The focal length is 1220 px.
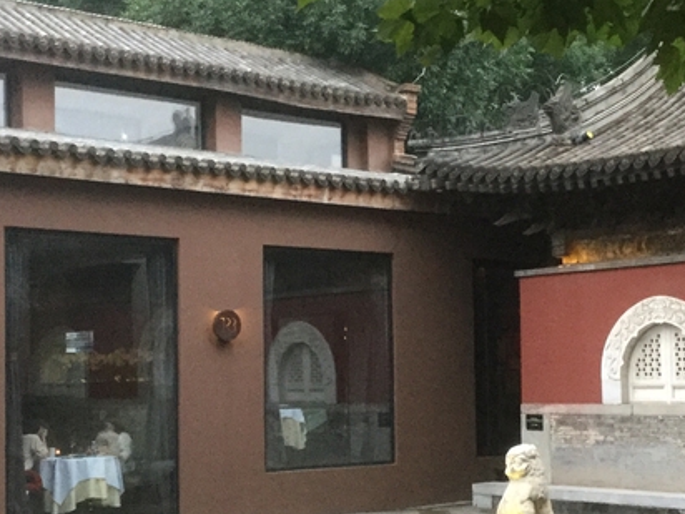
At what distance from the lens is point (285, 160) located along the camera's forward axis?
45.1ft

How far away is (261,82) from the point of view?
13.1 m

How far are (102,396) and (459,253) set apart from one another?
458 centimetres

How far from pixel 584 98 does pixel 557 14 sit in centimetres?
1073

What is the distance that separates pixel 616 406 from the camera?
465 inches

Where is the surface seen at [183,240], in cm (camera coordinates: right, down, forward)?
(-151, -15, 1162)

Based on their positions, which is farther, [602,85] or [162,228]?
[602,85]

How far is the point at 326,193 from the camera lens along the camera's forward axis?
40.5 ft

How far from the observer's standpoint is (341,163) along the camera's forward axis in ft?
47.2

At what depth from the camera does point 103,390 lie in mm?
11097

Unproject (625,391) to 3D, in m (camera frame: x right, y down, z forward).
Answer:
(2.78, 1.32, 11.82)

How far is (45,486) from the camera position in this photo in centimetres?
1062

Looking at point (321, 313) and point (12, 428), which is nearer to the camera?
point (12, 428)

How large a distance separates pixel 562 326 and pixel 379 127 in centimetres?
371

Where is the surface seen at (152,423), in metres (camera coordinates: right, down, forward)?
(-1.78, 1.56, 11.35)

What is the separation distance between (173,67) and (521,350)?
15.6ft

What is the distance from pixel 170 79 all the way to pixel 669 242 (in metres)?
5.24

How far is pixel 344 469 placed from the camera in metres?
12.6

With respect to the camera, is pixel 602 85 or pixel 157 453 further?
pixel 602 85

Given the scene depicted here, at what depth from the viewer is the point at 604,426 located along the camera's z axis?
39.1ft

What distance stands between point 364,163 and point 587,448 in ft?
14.7
